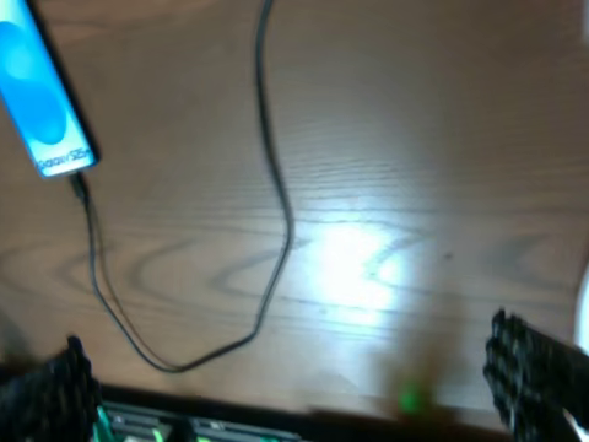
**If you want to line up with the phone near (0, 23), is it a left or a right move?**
left

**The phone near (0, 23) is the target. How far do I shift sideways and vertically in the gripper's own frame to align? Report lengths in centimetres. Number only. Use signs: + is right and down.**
(-22.3, -8.2)

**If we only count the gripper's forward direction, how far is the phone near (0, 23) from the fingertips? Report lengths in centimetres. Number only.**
28.0

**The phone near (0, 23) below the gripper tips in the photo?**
no

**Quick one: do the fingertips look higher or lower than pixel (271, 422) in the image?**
higher

